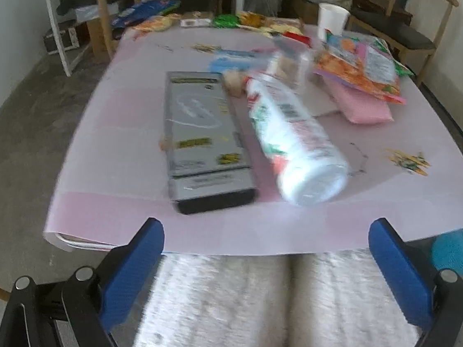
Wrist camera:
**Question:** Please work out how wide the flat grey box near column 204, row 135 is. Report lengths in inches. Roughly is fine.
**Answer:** 3 in

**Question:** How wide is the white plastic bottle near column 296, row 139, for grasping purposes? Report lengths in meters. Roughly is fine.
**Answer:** 0.06 m

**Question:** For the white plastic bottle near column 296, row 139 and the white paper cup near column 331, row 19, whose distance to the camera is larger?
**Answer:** The white paper cup

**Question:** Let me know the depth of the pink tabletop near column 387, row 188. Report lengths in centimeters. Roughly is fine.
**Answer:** 27 cm

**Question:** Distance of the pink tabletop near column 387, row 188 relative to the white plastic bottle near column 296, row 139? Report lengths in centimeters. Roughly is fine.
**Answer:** 14 cm

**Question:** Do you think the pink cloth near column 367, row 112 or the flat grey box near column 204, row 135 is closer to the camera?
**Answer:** The flat grey box

